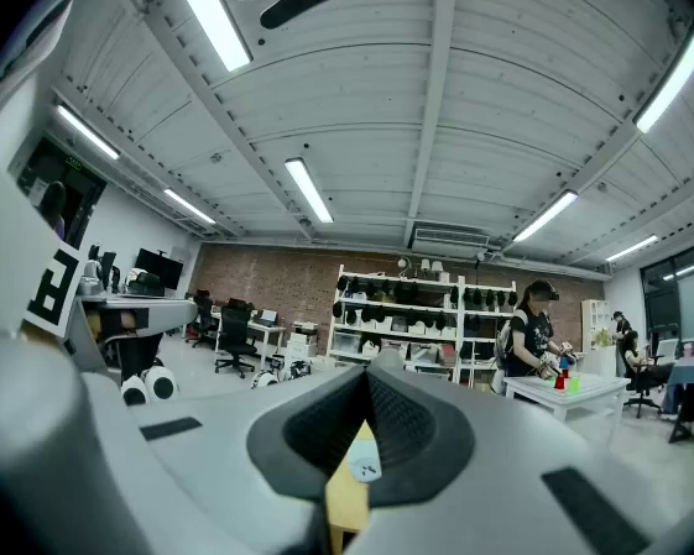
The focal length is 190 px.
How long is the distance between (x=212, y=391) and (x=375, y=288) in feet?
8.71

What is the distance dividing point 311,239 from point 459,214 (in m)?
2.91

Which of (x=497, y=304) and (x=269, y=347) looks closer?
(x=497, y=304)

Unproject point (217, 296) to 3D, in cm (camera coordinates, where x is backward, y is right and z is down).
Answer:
(-426.4, -326.9, 47.1)

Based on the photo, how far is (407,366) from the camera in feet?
8.29

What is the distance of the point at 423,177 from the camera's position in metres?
1.77

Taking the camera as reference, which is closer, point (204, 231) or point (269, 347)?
point (269, 347)

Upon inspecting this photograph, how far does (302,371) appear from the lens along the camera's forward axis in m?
2.20

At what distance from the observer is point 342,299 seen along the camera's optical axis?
9.791 ft

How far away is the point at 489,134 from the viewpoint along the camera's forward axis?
120.7 centimetres

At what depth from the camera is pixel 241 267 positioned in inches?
169.68

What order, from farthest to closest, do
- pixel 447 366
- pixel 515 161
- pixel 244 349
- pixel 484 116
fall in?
pixel 244 349
pixel 447 366
pixel 515 161
pixel 484 116

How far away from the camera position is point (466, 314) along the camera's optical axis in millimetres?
2506

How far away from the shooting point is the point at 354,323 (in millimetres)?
2851

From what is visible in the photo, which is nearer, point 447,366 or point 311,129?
point 311,129

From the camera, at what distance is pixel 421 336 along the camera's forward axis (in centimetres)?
257.0

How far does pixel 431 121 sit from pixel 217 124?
2.08 m

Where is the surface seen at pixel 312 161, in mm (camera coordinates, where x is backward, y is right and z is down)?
(-2104, -455, -1444)

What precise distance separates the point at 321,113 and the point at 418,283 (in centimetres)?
257.8

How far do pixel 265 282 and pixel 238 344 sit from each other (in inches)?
64.02

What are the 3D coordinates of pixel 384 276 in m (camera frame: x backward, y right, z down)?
(-2.946, 0.593, -0.018)

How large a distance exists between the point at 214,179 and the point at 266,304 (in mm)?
2616

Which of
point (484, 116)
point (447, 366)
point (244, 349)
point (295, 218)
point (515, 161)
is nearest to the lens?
point (484, 116)
